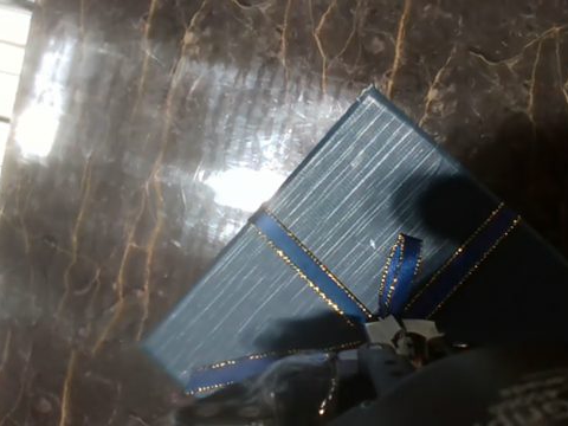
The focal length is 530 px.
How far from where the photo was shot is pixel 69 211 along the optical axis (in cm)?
33.1

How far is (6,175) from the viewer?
33.4 centimetres

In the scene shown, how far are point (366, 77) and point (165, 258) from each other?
0.530 ft

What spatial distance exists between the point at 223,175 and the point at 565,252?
20.6 cm

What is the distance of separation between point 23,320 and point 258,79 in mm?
205

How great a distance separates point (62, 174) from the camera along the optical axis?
13.02 inches

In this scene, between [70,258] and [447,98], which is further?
[70,258]

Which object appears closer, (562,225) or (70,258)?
(562,225)

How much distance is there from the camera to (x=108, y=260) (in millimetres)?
330

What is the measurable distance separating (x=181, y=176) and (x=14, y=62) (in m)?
0.122

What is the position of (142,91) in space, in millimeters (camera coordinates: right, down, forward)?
(-84, -72, 325)

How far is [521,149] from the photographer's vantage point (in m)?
0.308

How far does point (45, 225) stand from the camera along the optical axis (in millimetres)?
333

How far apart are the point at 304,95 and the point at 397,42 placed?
0.203 ft

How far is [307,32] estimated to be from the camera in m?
0.316

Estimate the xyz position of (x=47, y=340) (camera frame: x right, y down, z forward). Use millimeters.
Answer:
(-144, 78, 335)

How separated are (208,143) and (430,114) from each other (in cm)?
13.2

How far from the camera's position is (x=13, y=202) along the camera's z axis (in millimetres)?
334

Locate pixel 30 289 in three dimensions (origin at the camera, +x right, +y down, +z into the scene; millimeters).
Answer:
(-155, 47, 335)

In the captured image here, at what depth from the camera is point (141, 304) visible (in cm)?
33.0
